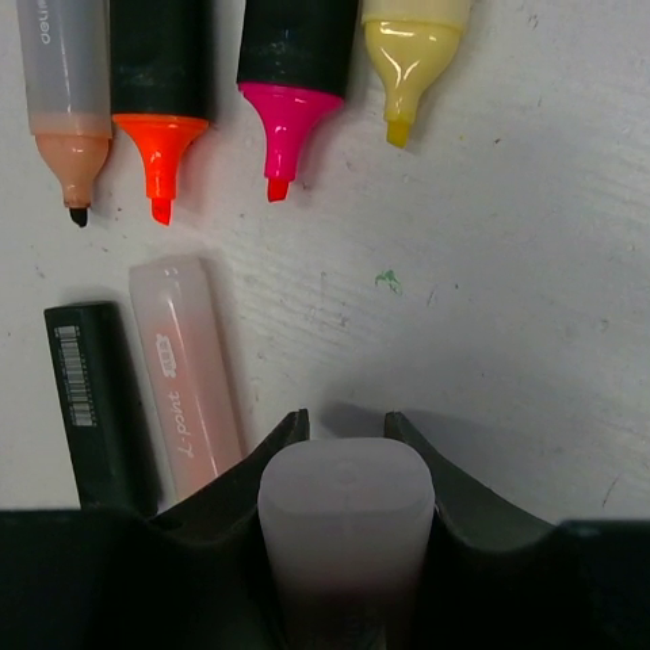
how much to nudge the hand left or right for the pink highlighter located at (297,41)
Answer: Left by 0.011 meters
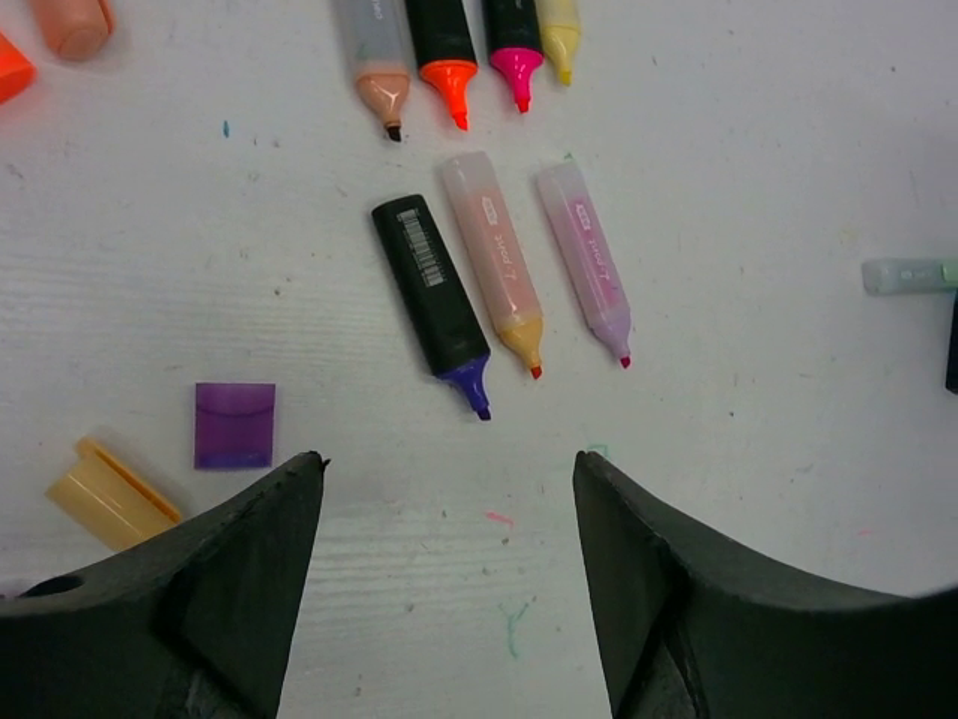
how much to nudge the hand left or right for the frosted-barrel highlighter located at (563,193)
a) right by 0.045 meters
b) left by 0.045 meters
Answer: a
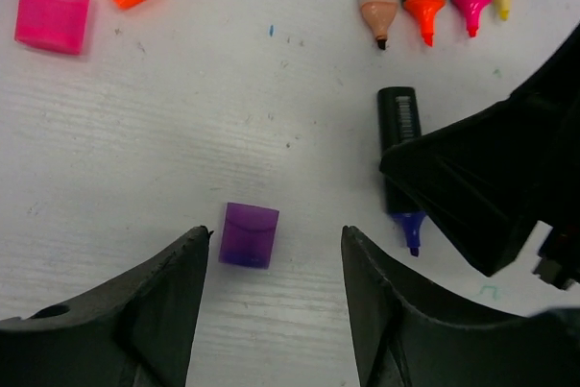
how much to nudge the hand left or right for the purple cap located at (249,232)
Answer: Left by 0.017 meters
